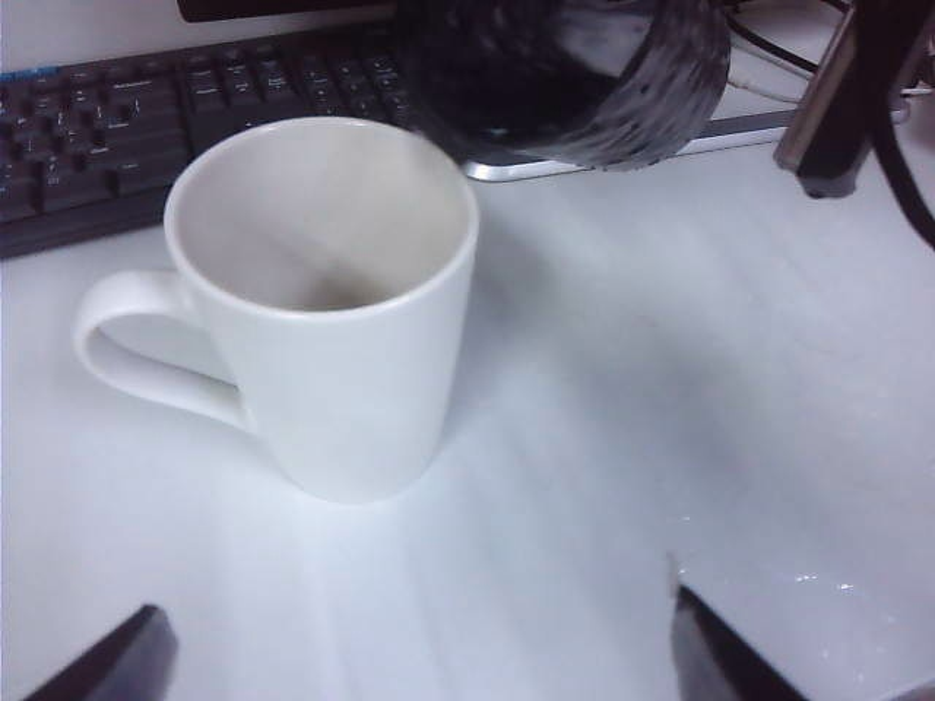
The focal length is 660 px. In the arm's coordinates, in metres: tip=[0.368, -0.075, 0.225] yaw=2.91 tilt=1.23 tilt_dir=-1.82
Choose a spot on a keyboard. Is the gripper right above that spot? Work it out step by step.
Keyboard: pixel (104, 130)
Spot straight below the gripper: below the image
Offset right in the image ≈ -0.184 m
Offset up in the image ≈ 0.279 m
Image right, in the arm's axes = (cos(yaw), sin(yaw)) = (cos(2.91), sin(2.91)) = (-0.973, 0.230)
Image up, in the arm's axes = (-sin(yaw), cos(yaw)) = (-0.230, -0.973)
Move = offset right · image right + offset up · image up = -0.184 · (-0.973, 0.230) + 0.279 · (-0.230, -0.973) = (0.115, -0.314) m
New position = tip + move = (0.368, -0.075) + (0.115, -0.314) = (0.483, -0.389) m
Distance to move = √(0.115² + (-0.314)²) = 0.334 m
Lined up (within 0.02 m)? 0.334 ≥ 0.02, so no
